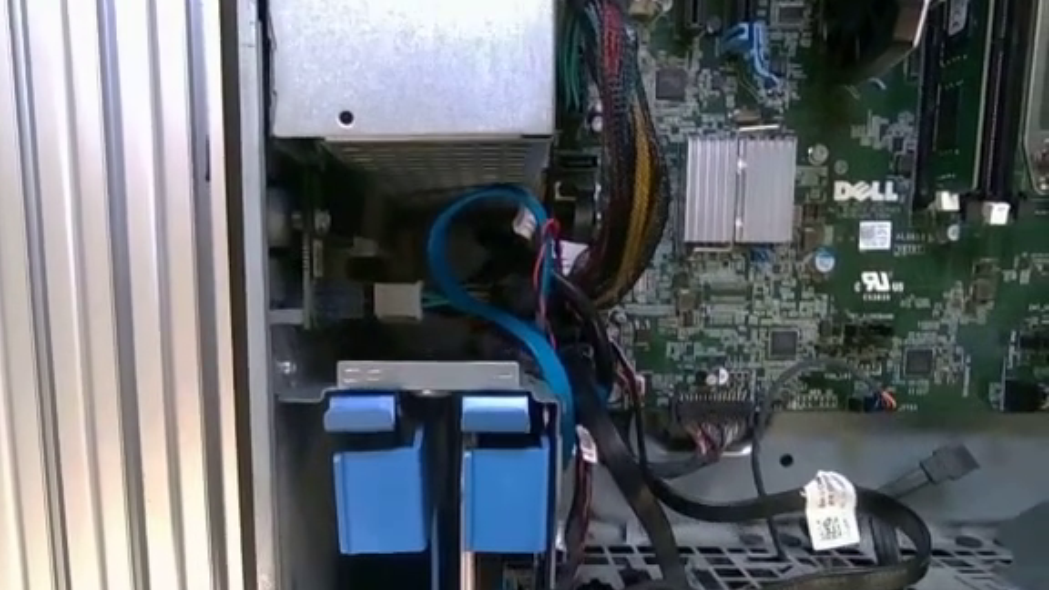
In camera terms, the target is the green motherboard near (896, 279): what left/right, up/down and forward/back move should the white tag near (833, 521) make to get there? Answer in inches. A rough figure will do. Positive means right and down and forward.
(+1, -4, +0)
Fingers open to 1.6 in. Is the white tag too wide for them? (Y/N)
N
